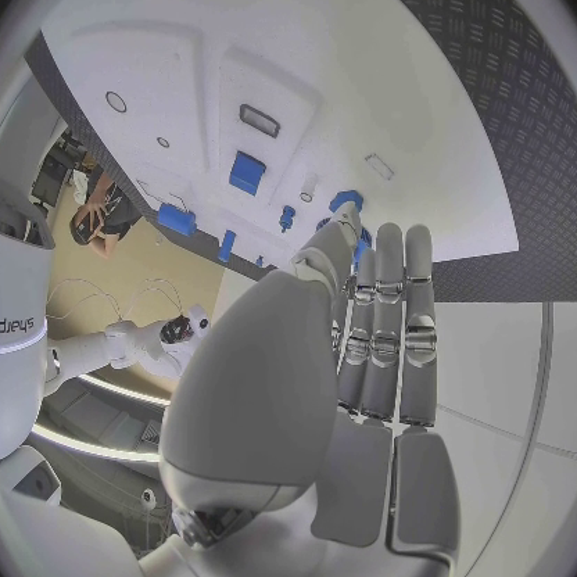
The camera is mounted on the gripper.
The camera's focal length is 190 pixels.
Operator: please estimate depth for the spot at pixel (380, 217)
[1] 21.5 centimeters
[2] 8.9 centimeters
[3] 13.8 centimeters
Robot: [3] 13.8 centimeters
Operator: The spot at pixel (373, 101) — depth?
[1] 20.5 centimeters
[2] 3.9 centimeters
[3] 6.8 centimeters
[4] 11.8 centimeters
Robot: [3] 6.8 centimeters
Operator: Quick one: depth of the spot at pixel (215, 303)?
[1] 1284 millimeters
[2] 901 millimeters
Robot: [1] 1284 millimeters
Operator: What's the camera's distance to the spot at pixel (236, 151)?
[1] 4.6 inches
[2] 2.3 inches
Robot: [1] 4.6 inches
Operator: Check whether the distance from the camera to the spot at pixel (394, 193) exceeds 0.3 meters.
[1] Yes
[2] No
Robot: [2] No
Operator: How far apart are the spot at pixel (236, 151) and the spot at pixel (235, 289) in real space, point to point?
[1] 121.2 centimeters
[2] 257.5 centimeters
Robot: [1] 121.2 centimeters
